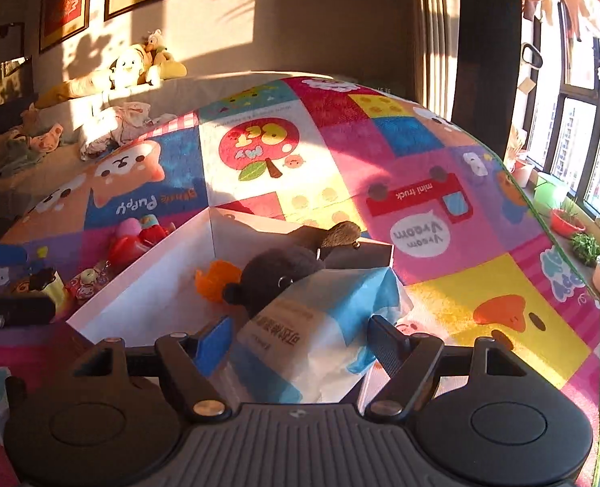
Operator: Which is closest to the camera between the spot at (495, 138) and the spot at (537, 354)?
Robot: spot at (537, 354)
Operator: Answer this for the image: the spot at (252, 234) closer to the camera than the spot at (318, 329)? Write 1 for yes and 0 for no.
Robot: 0
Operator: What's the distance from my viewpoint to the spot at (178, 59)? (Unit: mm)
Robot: 1227
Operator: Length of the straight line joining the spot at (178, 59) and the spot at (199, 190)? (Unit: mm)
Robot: 1275
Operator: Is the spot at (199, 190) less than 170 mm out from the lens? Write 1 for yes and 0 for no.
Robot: 0
